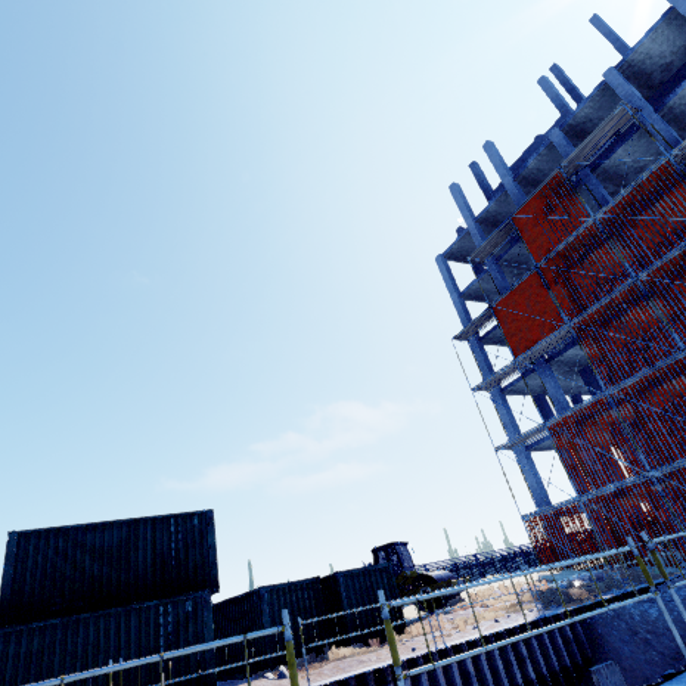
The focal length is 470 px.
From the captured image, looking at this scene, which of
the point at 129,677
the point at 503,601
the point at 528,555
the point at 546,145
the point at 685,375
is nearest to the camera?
the point at 129,677

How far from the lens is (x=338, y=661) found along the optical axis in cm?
1392

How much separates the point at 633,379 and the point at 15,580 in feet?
84.2

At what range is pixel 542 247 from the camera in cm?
2747

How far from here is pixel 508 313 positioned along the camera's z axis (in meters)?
29.4

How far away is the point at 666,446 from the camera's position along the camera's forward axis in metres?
21.6

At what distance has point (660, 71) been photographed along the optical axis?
27197 millimetres

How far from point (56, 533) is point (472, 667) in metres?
12.6

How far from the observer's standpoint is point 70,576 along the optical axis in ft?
45.9

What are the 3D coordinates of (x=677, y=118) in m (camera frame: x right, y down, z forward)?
(17.53, -11.87, 25.20)

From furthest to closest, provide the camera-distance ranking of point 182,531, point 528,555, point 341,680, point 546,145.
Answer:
point 528,555
point 546,145
point 182,531
point 341,680

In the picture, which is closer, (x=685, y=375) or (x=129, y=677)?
(x=129, y=677)

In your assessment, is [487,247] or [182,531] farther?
[487,247]

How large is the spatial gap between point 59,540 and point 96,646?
11.4ft

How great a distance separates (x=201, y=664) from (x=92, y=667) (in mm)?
2779

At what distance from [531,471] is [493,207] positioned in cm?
1830

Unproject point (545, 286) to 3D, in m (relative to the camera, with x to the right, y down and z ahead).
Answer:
(12.48, -3.58, 29.85)

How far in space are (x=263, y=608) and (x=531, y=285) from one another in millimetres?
21838

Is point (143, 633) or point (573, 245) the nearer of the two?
point (143, 633)

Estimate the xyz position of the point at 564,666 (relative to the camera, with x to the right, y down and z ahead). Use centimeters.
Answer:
(631, 924, 1430)

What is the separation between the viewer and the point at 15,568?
13.5m

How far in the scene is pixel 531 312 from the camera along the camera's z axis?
27902 mm

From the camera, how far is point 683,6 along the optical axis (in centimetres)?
2335
